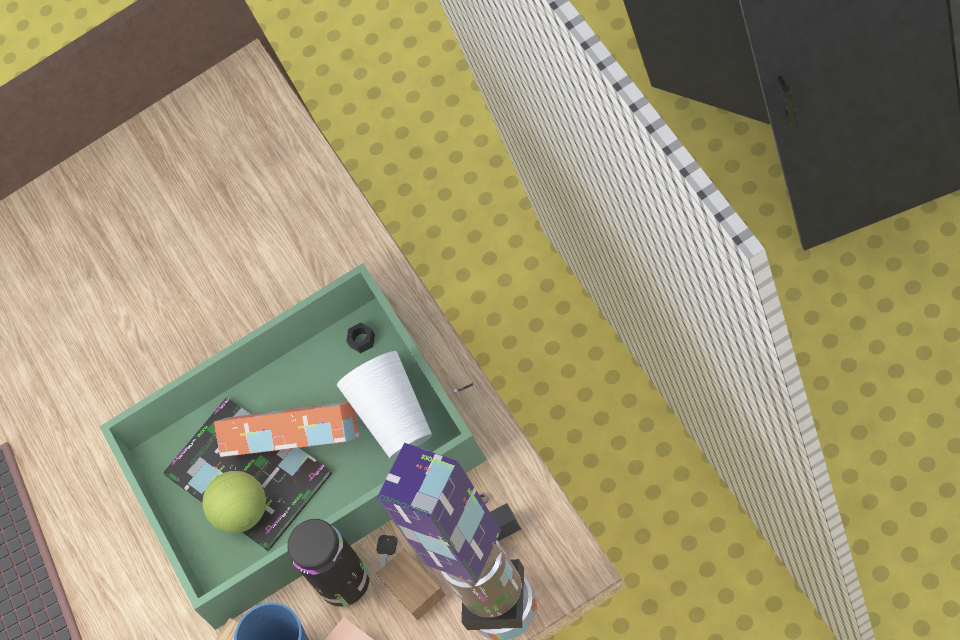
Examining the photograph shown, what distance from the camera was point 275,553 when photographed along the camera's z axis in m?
2.804

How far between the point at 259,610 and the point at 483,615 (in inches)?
10.82

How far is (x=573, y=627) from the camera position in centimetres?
371.1

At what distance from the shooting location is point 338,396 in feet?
9.733

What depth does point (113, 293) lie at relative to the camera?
3130mm

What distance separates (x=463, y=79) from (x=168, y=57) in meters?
1.129

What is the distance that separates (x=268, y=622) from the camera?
2780mm

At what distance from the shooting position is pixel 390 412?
9.229 ft

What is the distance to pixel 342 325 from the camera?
301.4cm

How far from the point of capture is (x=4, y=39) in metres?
4.574

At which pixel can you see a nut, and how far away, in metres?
[357, 332], 2.994 metres

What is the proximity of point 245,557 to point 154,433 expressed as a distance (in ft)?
0.749

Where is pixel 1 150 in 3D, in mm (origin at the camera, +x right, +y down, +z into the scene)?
(-662, -235, 3174)

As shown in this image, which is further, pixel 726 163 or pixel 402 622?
pixel 726 163

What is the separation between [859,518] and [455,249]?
892mm

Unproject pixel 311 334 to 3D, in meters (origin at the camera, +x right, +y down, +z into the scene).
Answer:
(-0.221, 0.019, 3.011)

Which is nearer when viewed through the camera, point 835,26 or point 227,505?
point 227,505

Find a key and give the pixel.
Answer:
(386, 547)

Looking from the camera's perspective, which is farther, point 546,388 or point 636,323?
point 546,388
